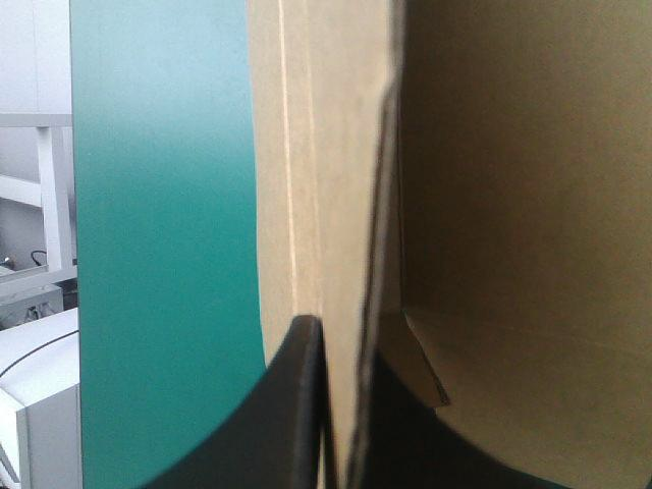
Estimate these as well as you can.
> Depth of pixel column 263, row 469 from the viewer? Roughly is fine.
6 centimetres
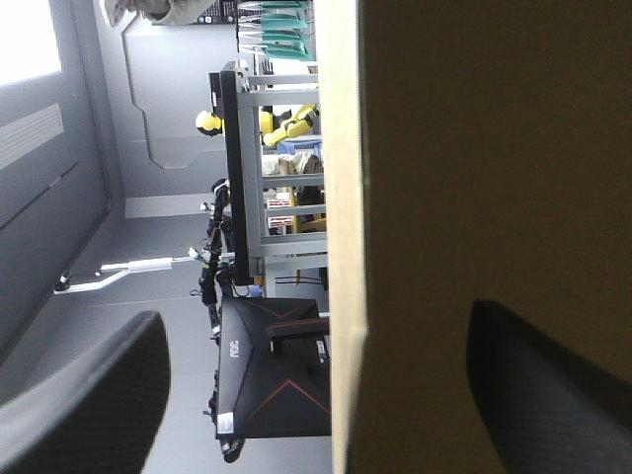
> Depth of pixel column 137, row 155 from the viewer? Roughly is fine.
612 centimetres
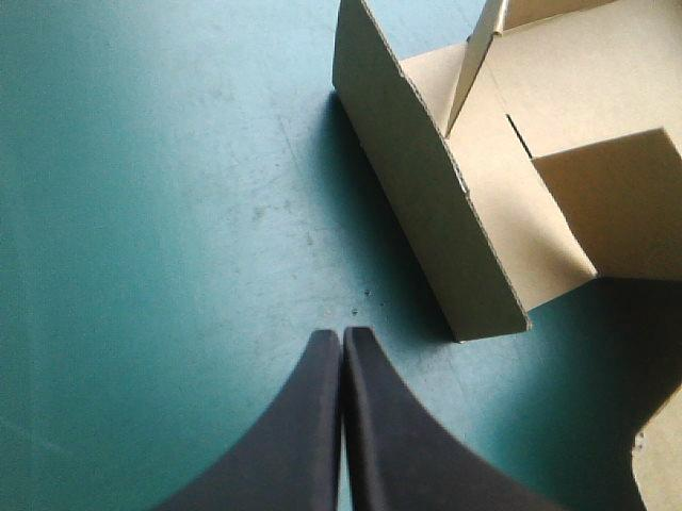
> Depth of pixel column 253, row 273 from the viewer? Roughly is fine.
29 centimetres
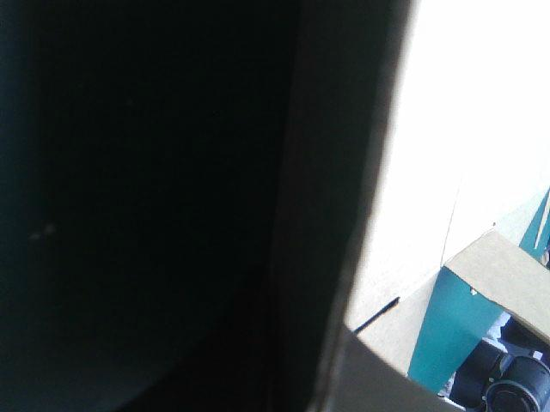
> Depth of pixel column 39, row 27 from the viewer? Roughly is fine.
7 centimetres
